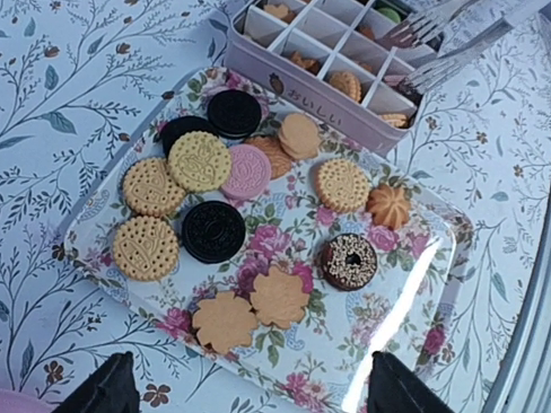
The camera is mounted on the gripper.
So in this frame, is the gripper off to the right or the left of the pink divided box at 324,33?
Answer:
left
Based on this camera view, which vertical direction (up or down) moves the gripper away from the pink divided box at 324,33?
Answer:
down
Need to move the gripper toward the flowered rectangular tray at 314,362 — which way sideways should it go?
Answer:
right
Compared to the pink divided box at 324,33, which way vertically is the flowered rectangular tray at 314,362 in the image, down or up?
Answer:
down
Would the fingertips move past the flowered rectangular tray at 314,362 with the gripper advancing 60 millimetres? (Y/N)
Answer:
N
